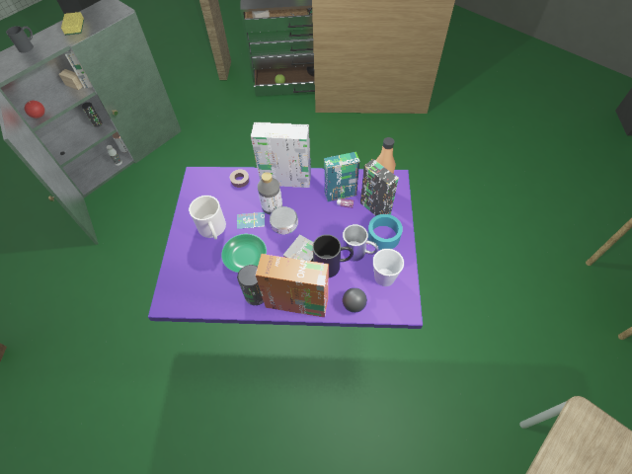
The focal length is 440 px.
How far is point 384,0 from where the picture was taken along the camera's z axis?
216.7 cm

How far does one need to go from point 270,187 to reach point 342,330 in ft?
3.241

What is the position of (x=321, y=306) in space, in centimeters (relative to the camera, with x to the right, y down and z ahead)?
(1.4, 17.8, 112.0)

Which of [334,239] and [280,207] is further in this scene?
[280,207]

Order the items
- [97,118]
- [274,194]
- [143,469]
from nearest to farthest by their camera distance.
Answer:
[274,194], [143,469], [97,118]

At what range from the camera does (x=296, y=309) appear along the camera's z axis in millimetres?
1168

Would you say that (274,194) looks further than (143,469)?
No

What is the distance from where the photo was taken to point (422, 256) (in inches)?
87.69

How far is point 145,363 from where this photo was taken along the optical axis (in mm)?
1969

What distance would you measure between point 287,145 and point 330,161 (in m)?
0.131

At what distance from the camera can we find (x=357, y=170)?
129.0 centimetres

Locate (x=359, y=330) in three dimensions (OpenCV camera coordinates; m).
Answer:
(0.204, 0.433, 2.028)

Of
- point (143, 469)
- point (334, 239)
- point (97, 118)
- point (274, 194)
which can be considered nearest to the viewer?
point (334, 239)

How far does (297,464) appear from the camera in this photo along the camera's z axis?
5.711ft

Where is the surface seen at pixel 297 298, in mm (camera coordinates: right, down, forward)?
(-46, 156, 1105)

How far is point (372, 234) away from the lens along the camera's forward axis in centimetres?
126.1

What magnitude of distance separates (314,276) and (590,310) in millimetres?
1667

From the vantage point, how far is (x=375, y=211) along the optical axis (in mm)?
1336

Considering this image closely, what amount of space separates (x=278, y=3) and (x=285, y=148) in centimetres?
170.7

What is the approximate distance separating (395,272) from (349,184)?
308mm

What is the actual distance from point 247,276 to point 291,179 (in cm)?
40.4

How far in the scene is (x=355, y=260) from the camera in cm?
126.5

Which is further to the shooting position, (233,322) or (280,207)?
(280,207)
